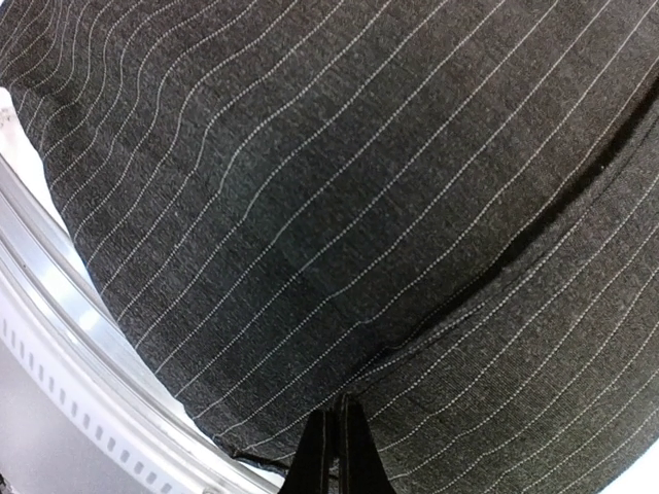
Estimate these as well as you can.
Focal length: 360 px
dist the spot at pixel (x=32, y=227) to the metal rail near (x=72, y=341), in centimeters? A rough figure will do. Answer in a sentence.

The straight-line distance between the spot at pixel (x=32, y=227) and the metal rail near (x=72, y=341) is 6 cm.

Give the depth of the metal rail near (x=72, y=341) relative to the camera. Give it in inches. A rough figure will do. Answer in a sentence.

From the lens, the metal rail near (x=72, y=341) is about 6 in away.

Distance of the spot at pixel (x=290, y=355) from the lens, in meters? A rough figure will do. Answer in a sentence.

Measured from the camera, the spot at pixel (x=290, y=355) is 0.11 m away.

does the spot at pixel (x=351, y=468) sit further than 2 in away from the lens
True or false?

True.

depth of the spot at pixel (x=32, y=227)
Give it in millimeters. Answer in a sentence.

The depth of the spot at pixel (x=32, y=227) is 140 mm.

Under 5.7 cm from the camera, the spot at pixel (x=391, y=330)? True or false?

False.

